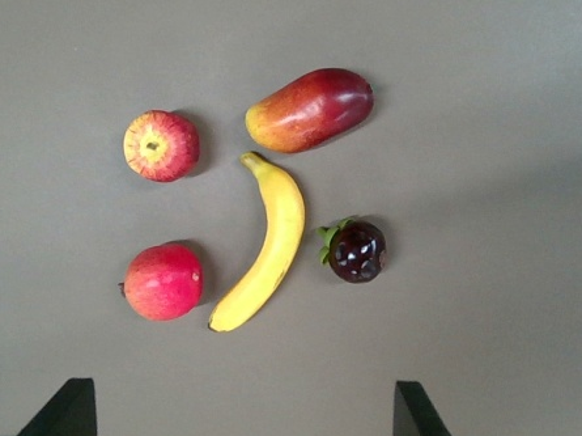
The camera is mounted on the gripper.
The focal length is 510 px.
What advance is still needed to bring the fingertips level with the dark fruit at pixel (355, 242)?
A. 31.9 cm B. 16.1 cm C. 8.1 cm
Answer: A.
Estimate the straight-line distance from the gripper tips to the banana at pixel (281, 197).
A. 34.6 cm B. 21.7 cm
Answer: A.
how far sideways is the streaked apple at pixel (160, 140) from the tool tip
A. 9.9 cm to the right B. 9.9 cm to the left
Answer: B.
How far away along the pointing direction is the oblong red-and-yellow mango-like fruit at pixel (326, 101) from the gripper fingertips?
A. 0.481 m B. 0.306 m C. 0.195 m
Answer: B.
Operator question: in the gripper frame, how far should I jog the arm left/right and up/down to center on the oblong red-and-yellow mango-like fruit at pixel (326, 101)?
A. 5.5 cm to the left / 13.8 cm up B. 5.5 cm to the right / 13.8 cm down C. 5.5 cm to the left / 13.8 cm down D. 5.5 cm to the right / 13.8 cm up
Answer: D.
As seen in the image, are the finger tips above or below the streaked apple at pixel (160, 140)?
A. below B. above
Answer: A.
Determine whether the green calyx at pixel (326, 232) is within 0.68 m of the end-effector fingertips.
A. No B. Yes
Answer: B.
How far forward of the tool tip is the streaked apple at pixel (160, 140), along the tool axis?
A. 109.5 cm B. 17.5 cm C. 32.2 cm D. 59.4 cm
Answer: C.
